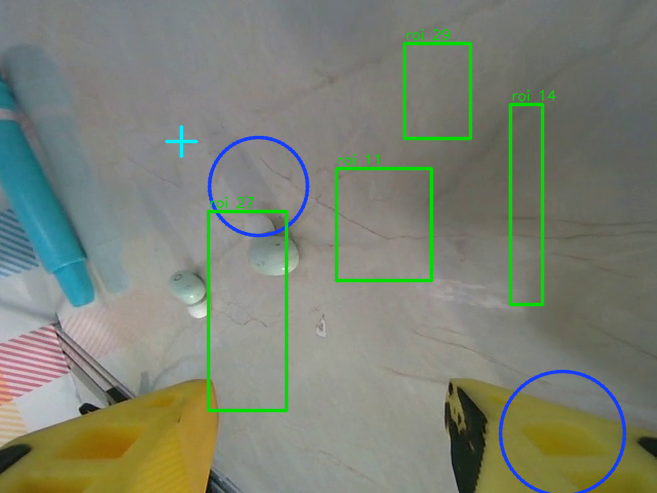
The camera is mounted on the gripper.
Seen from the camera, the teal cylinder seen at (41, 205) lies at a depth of 0.338 metres.
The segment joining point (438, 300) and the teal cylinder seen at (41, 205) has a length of 0.353 metres.
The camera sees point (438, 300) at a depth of 0.120 metres.
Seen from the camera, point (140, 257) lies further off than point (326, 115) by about 0.144 metres.
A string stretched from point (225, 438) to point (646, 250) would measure 0.264 metres.
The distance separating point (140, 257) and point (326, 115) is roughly 0.197 metres.
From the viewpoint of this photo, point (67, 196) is 0.340 metres away.
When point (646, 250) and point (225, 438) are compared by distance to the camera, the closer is point (646, 250).
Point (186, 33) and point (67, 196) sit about 0.246 metres from each other.
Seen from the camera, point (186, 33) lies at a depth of 0.161 metres.
